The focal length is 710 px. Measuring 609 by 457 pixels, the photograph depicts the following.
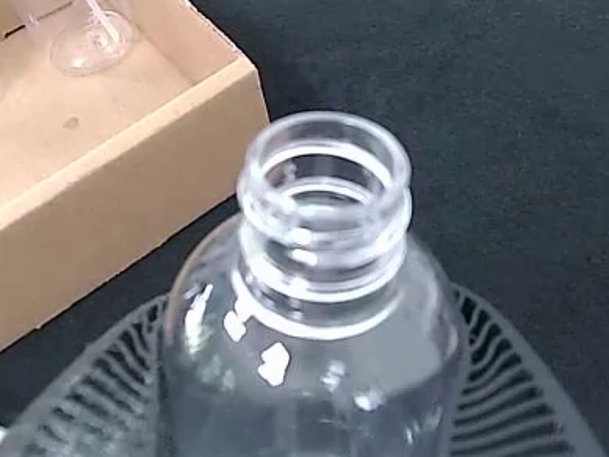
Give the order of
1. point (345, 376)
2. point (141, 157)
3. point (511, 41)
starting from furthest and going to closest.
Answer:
point (511, 41)
point (141, 157)
point (345, 376)

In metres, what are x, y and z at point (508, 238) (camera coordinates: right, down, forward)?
(0.065, 0.003, 0.228)

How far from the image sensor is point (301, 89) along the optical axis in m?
0.270

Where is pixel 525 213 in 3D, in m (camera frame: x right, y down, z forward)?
(0.072, -0.005, 0.232)

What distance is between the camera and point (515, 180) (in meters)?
0.238

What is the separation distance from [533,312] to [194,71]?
14.6 cm

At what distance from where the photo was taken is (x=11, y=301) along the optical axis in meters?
0.215

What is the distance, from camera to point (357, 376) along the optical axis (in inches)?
3.81

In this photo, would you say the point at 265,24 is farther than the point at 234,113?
Yes

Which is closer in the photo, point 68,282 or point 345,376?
point 345,376

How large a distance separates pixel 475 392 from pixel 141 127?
0.449 ft

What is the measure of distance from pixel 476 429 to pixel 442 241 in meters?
0.140

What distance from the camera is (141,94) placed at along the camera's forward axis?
0.275 meters

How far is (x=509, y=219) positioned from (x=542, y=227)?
1.0 cm

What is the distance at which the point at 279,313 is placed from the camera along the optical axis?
0.096 m

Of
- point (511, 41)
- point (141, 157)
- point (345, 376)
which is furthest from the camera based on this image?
point (511, 41)

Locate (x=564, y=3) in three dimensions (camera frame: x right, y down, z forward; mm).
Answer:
(102, -88, 272)

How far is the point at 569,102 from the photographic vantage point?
0.250 metres

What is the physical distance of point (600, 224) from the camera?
226mm

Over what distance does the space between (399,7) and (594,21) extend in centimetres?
7.5

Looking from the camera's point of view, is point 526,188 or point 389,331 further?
point 526,188

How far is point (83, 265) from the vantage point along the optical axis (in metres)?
0.225

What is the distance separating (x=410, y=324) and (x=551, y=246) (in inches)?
5.53
